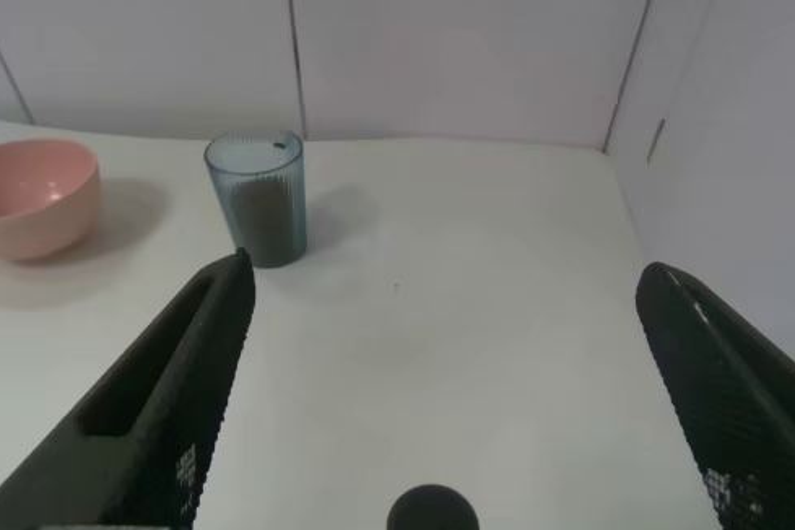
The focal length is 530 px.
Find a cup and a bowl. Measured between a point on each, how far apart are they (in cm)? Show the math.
Cup: at (256, 197), depth ≈ 44.6 cm
Bowl: at (10, 194), depth ≈ 53.8 cm
Gap in the image plane ≈ 28.1 cm
Depth gap = 53.8 - 44.6 = 9.2 cm
Distance = √(gap in the image plane² + depth gap²) = √(28.1² + 9.2²) = 29.6 cm
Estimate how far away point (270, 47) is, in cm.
65.1
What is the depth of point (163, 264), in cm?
51.0
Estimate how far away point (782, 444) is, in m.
0.077
